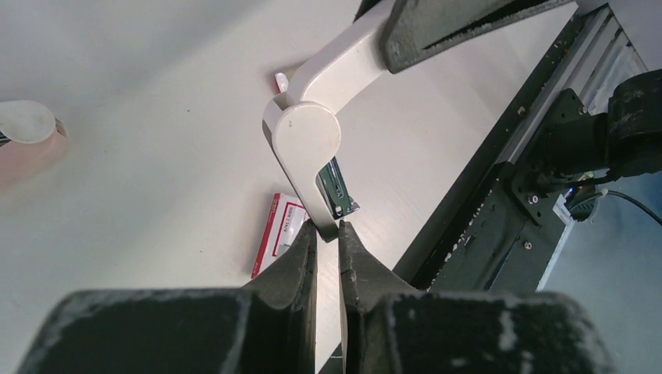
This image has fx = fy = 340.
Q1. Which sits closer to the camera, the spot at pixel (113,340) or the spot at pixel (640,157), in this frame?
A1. spot at pixel (113,340)

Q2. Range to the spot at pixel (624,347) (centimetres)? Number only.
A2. 43.4

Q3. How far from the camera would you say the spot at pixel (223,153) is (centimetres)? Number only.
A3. 26.3

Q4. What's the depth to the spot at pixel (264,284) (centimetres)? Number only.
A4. 8.0

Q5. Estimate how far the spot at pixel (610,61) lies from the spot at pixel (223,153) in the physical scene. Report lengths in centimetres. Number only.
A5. 59.5

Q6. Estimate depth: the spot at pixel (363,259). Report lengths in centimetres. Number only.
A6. 9.8

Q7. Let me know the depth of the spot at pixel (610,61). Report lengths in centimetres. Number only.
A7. 51.4

